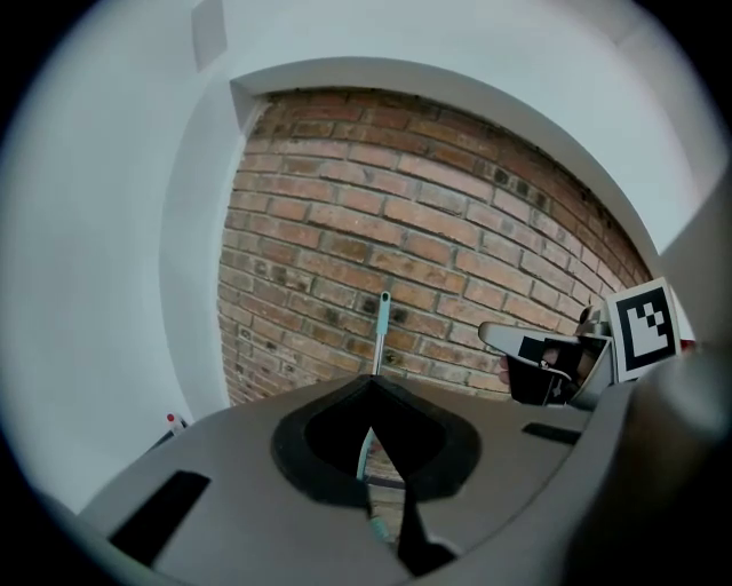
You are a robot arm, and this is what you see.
the thin teal handle seen at (379, 332) distance from viewpoint (centimetres) = 42.4
closer: the point at (459, 356) or the point at (263, 355) = point at (459, 356)
the point at (448, 147) depth (centimetres) = 31.6
camera depth of the point at (378, 306) (centimetres) = 41.2
farther target (the point at (284, 370), the point at (355, 270)) = point at (284, 370)
